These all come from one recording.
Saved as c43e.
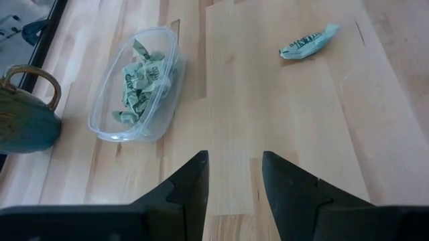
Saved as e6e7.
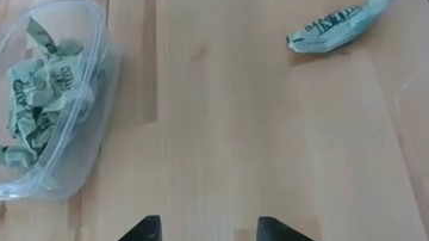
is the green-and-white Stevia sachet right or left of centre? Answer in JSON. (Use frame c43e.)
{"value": "right"}
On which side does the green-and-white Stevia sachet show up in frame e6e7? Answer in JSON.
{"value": "right"}
